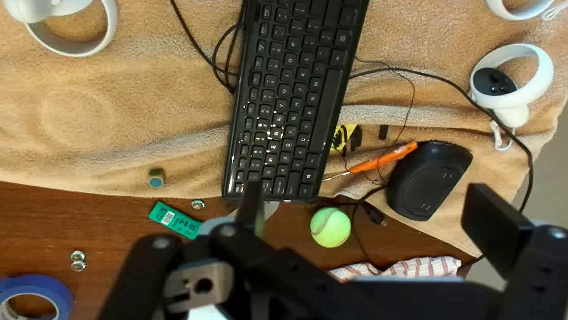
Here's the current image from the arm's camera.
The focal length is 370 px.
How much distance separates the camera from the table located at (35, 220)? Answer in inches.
It's roughly 21.5 inches from the lens.
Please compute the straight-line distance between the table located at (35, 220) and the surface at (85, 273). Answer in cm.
Best guess: 12.0 centimetres.
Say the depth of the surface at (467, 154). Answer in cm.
About 55.4 centimetres.
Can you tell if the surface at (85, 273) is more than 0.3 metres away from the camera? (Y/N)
Y
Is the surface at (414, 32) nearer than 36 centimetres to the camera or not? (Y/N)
N
